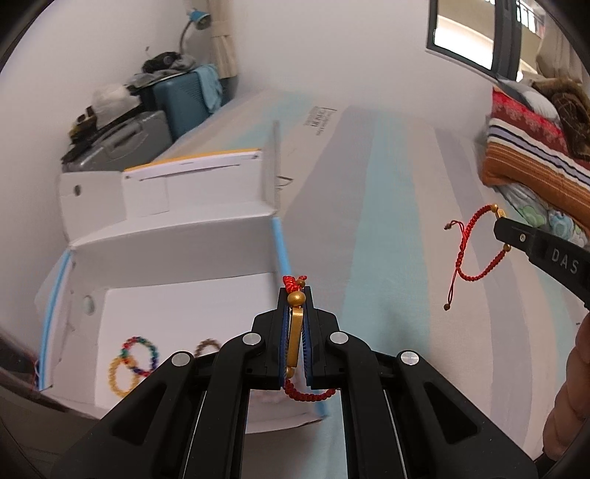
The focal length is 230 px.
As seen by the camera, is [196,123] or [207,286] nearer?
[207,286]

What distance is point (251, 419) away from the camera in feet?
0.680

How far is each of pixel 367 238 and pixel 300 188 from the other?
205 millimetres

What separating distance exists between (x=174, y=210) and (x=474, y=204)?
83.8 centimetres

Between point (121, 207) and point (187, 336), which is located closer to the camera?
point (187, 336)

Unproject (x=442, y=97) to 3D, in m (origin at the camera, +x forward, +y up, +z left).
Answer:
(0.766, 0.695, -0.722)

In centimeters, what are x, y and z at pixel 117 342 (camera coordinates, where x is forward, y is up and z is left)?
(24.7, -16.2, 28.0)

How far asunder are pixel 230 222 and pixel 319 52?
105.9 cm

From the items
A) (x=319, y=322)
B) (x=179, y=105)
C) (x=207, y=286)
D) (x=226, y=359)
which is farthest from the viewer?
(x=179, y=105)

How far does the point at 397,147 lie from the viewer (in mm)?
726

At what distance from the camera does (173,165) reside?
42.9 cm

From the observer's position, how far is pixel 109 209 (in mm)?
352

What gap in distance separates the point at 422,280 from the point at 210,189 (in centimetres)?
46.2

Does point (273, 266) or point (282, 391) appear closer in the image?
point (282, 391)

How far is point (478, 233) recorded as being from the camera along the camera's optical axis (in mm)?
454

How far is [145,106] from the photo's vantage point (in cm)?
68.6

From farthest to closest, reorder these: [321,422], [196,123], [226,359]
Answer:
[196,123] → [321,422] → [226,359]

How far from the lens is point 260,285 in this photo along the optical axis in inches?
13.45

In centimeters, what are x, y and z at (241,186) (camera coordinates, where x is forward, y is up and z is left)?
(47.7, 11.5, 11.5)

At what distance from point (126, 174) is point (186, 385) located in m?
0.546

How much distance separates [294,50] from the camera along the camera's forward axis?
32.82 inches

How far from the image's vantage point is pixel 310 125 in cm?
80.5

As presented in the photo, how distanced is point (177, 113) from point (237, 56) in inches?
20.26
